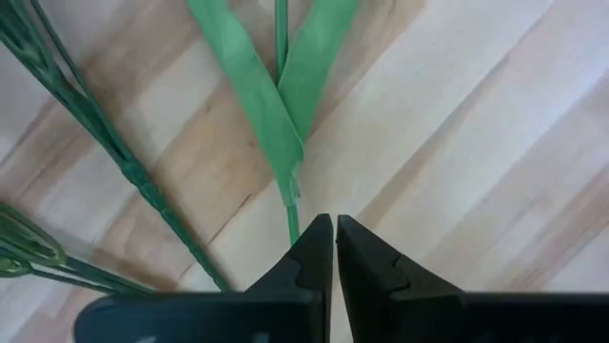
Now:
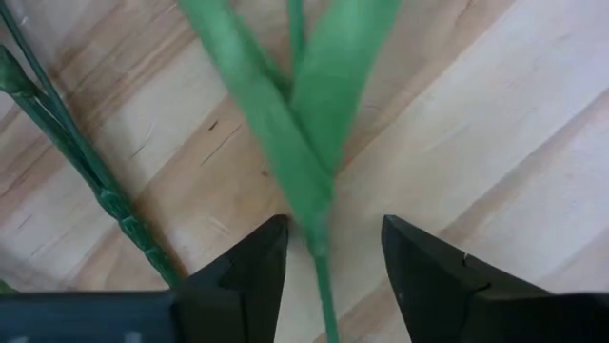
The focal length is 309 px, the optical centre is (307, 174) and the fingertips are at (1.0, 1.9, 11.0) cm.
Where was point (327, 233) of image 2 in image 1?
[300, 184]
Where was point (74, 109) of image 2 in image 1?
[100, 99]
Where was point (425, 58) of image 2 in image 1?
[366, 47]
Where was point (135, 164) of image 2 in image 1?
[149, 141]
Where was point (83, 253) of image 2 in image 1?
[108, 219]
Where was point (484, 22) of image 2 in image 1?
[406, 20]
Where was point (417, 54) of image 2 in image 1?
[360, 44]
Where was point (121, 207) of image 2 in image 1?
[140, 175]
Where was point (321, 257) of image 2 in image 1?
[292, 206]
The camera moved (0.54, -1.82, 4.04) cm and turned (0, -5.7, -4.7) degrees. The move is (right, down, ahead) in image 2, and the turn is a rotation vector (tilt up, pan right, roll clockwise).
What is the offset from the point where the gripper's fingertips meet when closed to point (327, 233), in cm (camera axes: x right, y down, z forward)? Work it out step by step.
In image 1: (300, 184)
Lens distortion: small
Without the rotation = (300, 184) rotated by (0, 5.7, 4.7) degrees = (330, 185)
Parallax in y = 185 − 233 = -48 px
Pixels from centre = 185 − 174 = 11 px
Depth = (focal length × move down − pixels from centre × move ahead) / parallax = (309 × (-1.82) − 11 × 4.04) / (-48) = (-562.38 − 44.44) / (-48) = -606.82 / (-48) = 12.6 cm
Right of the camera = (x − centre x) × depth / focal length = (327 − 307) × 12.6 / 309 = 0.8 cm
Down from the camera = (y − centre y) × depth / focal length = (233 − 174) × 12.6 / 309 = 2.4 cm
Offset = (right, down, depth) − fingertips = (0.8, 2.4, 12.6) − (1.0, 1.9, 11.0) = (-0.2, 0.5, 1.6) cm
Would closing now pinch that exact spot? maybe
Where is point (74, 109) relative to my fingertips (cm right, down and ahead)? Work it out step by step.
In image 1: (100, 99)
Lens distortion: small
Without the rotation = (100, 99) rotated by (0, 5.7, 4.7) degrees = (148, 89)
Parallax in x = 148 − 74 = 74 px
Pixels from centre = 148 − 307 = -159 px
Depth = (focal length × move right − pixels from centre × move ahead) / parallax = (309 × 0.54 − (-159) × 4.04) / 74 = (166.86 − (-642.36)) / 74 = 809.22 / 74 = 10.9 cm
Right of the camera = (x − centre x) × depth / focal length = (74 − 307) × 10.9 / 309 = -8.2 cm
Down from the camera = (y − centre y) × depth / focal length = (109 − 174) × 10.9 / 309 = -2.3 cm
Offset = (right, down, depth) − fingertips = (-8.2, -2.3, 10.9) − (1.0, 1.9, 11.0) = (-9.2, -4.2, -0.1) cm
Would closing now pinch that exact spot? no
